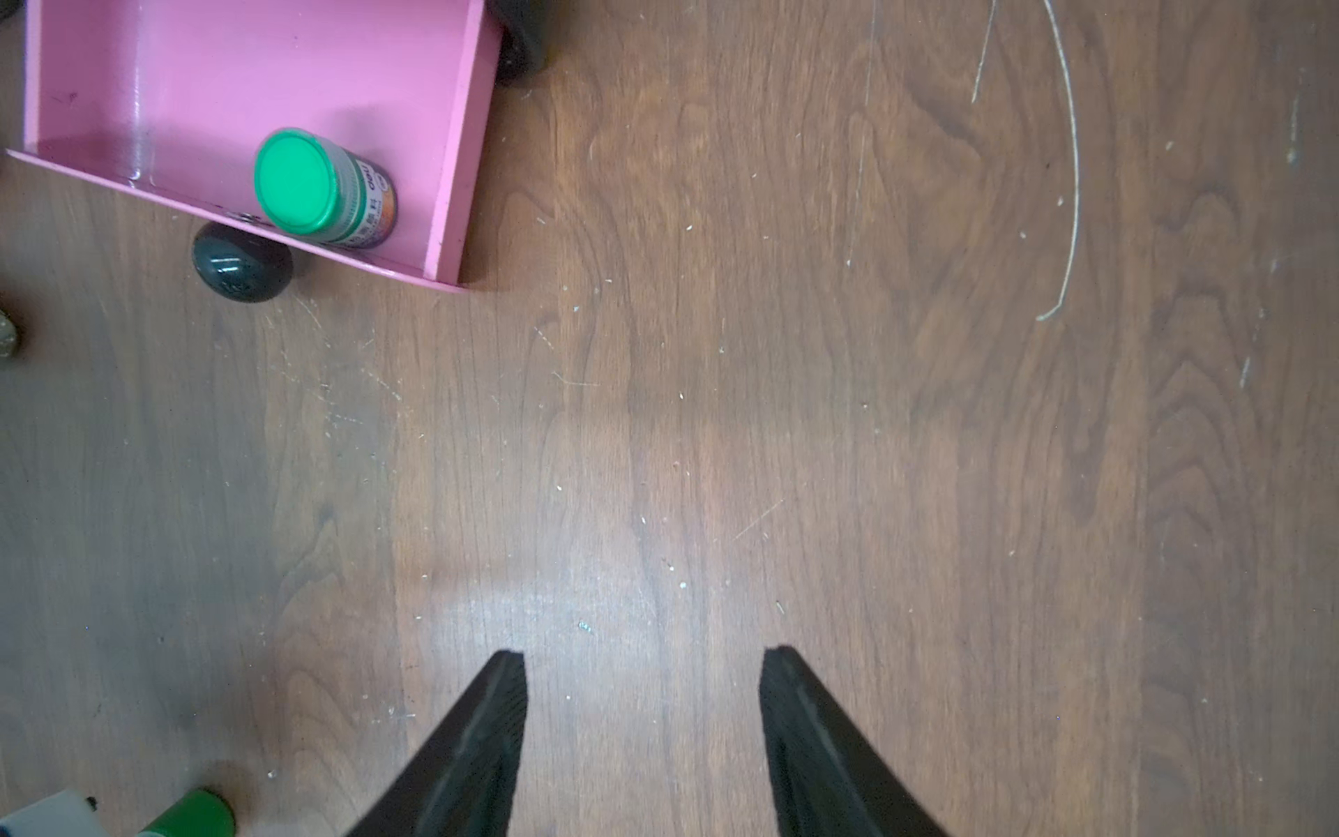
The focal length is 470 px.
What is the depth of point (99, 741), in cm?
23.4
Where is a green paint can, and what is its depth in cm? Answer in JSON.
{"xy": [202, 809], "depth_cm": 22.1}
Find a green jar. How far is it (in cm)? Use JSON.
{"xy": [323, 193], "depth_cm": 16.3}
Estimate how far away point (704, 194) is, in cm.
18.6
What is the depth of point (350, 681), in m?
0.217
